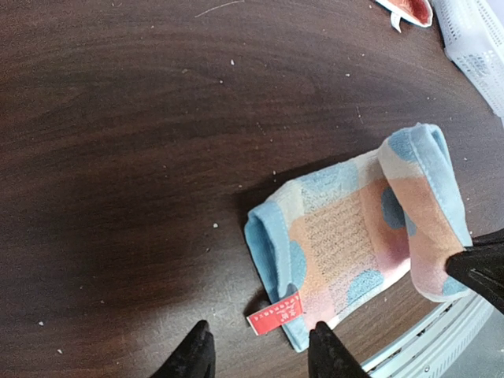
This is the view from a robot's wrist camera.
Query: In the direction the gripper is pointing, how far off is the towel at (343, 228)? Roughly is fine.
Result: about 12 cm
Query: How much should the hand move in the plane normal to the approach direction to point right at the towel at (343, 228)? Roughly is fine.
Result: 7 cm right; 2 cm down
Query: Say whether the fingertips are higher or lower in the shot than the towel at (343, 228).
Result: lower
